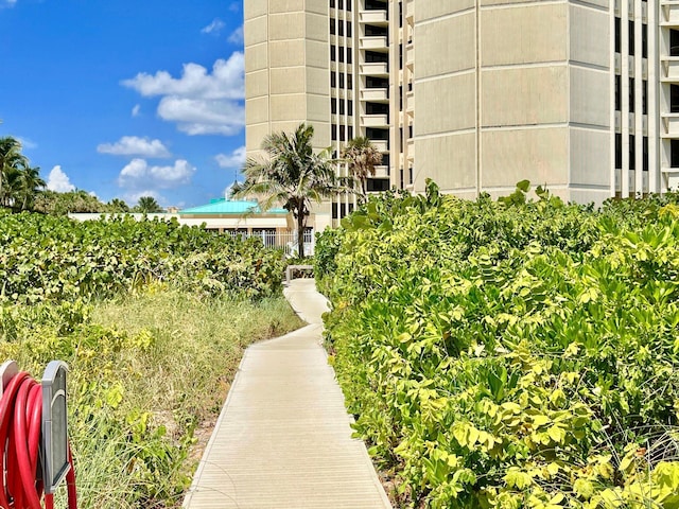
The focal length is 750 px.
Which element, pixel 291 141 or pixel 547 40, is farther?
pixel 291 141

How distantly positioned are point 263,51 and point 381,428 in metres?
57.5

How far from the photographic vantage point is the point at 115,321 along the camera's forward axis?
439 inches

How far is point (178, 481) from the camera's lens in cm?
558

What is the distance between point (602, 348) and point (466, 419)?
876mm

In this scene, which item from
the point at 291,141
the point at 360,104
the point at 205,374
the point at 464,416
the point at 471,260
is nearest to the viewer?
the point at 464,416

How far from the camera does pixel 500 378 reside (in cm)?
339

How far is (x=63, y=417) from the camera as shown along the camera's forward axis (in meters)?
2.28

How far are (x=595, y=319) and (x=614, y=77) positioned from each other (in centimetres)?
3088

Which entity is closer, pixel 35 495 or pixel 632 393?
pixel 35 495

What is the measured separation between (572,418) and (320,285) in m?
21.2

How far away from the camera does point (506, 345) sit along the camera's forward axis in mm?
4078

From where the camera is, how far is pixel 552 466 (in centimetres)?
309

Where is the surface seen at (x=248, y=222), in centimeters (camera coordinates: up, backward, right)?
(217, -5028, -607)

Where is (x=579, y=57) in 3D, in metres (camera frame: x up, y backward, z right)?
(7.30, -27.84, 8.91)

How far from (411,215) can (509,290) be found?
585cm

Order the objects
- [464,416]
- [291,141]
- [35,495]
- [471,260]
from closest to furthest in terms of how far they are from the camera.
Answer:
1. [35,495]
2. [464,416]
3. [471,260]
4. [291,141]

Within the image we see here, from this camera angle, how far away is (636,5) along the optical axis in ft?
113

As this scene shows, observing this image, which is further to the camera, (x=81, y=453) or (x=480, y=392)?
(x=81, y=453)

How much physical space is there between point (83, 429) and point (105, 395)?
360 millimetres

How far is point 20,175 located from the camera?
62938 millimetres

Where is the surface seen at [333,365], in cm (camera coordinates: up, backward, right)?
(-155, -1052, -8)

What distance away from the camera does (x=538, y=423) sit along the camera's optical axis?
10.2ft
